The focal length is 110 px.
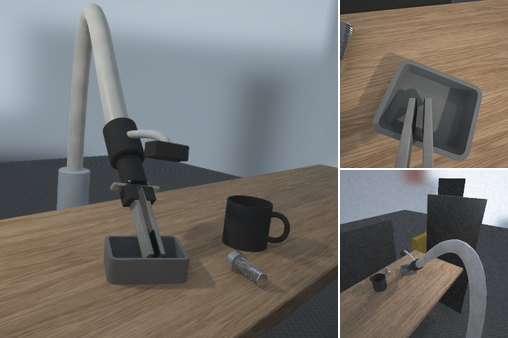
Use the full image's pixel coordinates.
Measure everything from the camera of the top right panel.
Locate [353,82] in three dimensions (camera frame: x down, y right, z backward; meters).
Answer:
(-0.002, -0.105, -0.162)

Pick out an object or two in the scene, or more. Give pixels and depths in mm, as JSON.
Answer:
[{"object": "tray", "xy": [447, 108], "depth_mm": 163}]

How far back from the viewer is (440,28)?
0.198m

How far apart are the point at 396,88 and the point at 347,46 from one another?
99 millimetres

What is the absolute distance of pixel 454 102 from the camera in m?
0.166

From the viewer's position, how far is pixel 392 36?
0.185m

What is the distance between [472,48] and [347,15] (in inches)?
8.98

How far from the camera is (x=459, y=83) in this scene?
0.140 meters

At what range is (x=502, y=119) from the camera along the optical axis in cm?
17.0

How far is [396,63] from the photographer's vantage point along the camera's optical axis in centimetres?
17.5

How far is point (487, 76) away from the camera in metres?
0.185

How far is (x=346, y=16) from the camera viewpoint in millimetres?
186

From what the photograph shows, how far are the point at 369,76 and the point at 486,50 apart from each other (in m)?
0.212

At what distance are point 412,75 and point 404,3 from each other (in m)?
0.532

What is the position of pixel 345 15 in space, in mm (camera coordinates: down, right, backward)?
(-118, -134, -186)
